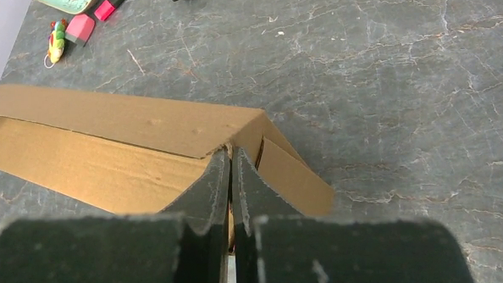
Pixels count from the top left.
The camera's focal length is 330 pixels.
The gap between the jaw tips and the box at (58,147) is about 17cm.
